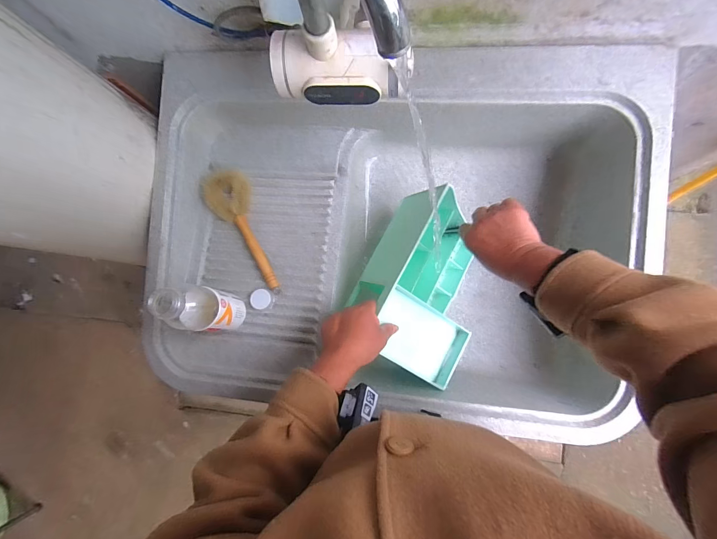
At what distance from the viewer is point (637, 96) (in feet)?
1.616

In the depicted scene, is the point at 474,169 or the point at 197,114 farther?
the point at 474,169

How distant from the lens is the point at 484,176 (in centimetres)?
69.6

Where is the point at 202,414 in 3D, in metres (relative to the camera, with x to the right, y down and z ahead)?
(-0.681, 0.630, 1.445)

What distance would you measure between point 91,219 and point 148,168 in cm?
12.0

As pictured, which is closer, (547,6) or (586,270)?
(586,270)

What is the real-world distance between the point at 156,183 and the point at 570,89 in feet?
2.229

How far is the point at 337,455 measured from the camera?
31.8 centimetres

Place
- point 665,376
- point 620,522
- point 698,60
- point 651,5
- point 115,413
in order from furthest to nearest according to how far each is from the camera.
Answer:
point 115,413 > point 698,60 > point 651,5 > point 665,376 > point 620,522

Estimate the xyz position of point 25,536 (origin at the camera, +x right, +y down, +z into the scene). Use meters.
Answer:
(-1.432, 1.145, 1.417)

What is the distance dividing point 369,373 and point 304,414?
0.233 metres

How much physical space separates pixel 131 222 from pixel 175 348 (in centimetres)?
23.0

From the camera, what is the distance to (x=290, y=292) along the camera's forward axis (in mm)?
598

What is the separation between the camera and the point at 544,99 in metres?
0.517

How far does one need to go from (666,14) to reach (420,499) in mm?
655

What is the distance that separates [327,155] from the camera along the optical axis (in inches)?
25.32

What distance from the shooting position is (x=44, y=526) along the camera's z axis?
1.445 m

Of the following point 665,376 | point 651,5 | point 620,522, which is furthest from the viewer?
point 651,5

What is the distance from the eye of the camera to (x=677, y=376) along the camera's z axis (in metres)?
0.260

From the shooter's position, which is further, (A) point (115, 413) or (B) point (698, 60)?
(A) point (115, 413)

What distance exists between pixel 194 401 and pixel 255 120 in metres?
1.274

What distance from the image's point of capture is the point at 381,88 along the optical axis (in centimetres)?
36.1

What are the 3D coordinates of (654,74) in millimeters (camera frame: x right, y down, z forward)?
(428, -282, 489)
